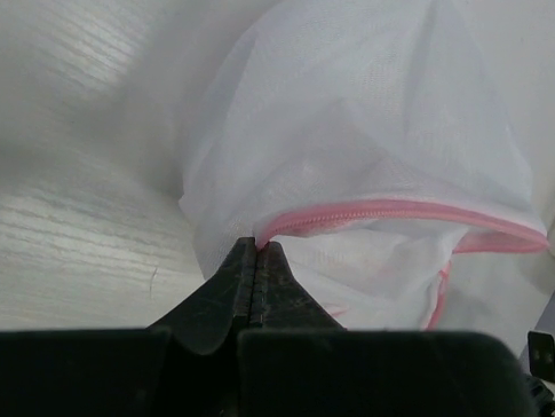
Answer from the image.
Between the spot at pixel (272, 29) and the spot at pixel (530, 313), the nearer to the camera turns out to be the spot at pixel (272, 29).
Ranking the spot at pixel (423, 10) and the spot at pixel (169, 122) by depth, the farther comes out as the spot at pixel (423, 10).
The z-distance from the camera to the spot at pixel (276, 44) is twenty centimetres.
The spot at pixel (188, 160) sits twenty centimetres from the camera.
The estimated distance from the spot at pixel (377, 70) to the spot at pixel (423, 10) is five centimetres.
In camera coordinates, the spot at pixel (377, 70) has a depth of twenty-three centimetres.
